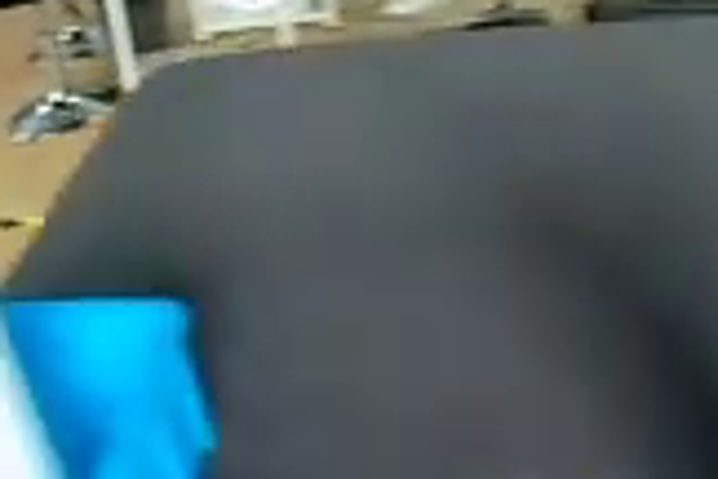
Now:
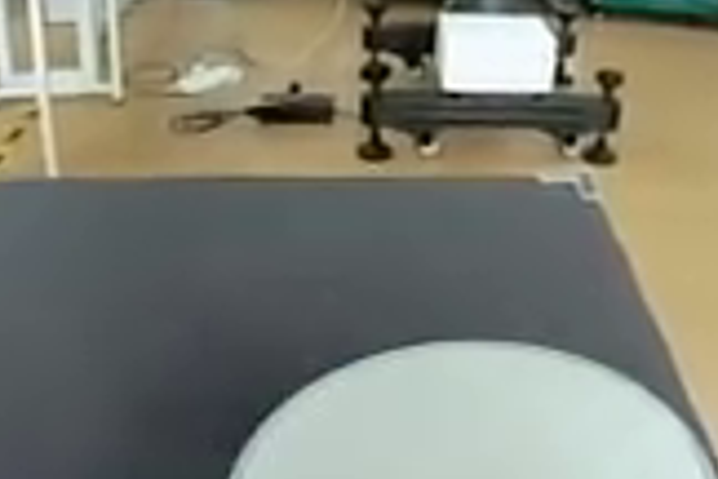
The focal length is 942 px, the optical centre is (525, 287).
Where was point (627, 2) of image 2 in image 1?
out of view
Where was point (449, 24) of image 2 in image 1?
out of view
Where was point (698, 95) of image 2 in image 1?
out of view
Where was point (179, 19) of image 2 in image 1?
out of view
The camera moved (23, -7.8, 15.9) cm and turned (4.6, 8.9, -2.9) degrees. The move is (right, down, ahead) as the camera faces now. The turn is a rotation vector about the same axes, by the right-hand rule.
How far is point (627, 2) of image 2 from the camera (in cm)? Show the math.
Match in image 1: out of view, so can't triangulate
Depth by eye ≈ 369.7 cm
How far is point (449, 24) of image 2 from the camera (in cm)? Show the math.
Match in image 1: out of view, so can't triangulate
Depth by eye ≈ 237.0 cm
